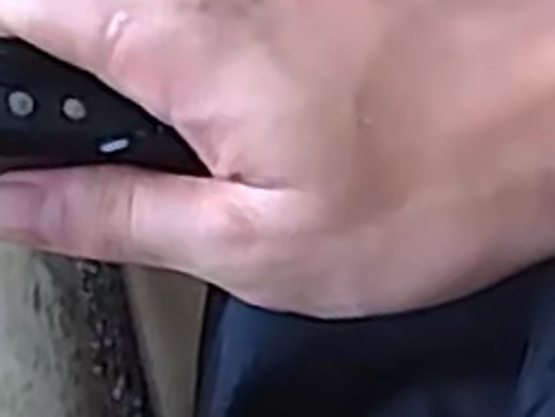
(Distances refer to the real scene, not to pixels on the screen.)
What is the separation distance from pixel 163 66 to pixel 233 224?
33 millimetres

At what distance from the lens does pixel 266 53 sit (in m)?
0.254

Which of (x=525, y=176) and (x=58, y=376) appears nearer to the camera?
(x=525, y=176)

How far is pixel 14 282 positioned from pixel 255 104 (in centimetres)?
8.5

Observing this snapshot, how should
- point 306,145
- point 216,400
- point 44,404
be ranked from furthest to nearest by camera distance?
point 216,400
point 44,404
point 306,145

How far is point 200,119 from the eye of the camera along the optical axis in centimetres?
26.0

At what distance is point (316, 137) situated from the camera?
0.836 feet

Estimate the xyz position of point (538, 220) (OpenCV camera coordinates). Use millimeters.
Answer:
(48, 2, 262)

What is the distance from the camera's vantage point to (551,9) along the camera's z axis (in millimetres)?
271

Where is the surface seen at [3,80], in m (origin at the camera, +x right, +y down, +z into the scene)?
(-0.053, -0.025, 0.263)

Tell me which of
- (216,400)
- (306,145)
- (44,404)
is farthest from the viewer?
(216,400)

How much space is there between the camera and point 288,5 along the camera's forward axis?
261 mm

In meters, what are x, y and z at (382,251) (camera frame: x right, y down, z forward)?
(0.020, 0.008, 0.261)

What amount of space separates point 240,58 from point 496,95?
4.8cm

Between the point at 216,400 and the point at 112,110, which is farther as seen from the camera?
the point at 216,400

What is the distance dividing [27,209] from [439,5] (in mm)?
90

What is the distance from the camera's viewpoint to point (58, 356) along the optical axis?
30.8 cm

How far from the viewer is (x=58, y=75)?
0.880 ft

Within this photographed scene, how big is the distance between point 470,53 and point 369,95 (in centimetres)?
2.2

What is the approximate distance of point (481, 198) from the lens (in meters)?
0.260

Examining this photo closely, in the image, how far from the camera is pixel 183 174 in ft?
0.911

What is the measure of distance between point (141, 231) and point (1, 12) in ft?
0.167
